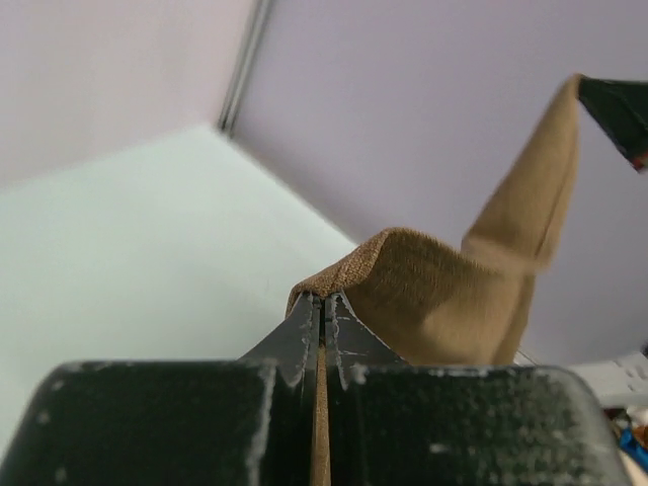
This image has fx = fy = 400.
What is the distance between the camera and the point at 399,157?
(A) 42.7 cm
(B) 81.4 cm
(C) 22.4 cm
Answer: B
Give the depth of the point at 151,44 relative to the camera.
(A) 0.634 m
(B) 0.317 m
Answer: A
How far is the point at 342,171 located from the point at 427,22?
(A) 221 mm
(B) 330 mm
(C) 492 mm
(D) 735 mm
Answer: B
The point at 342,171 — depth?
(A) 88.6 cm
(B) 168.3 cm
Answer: A
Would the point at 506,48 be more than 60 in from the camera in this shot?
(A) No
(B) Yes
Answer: A
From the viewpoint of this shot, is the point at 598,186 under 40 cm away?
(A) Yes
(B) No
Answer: B
